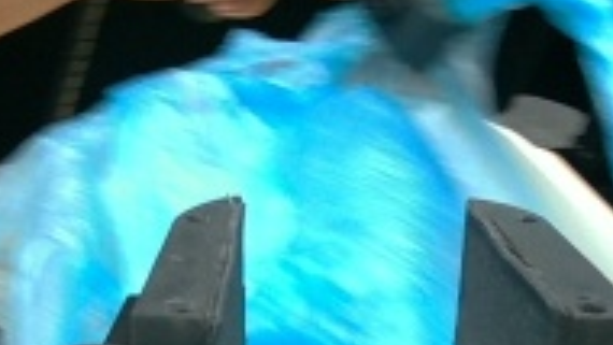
### closer to camera: the spot at pixel x=120, y=20 or the spot at pixel x=527, y=75? Return JSON.
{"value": "spot at pixel x=120, y=20"}

### Compare the depth of the spot at pixel x=98, y=53 and the spot at pixel x=562, y=262; which is closer to the camera? Return JSON.
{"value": "spot at pixel x=562, y=262"}

### What depth would a depth sensor at the camera report for the spot at pixel x=395, y=78? Measure in m. Return JSON.
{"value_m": 0.2}

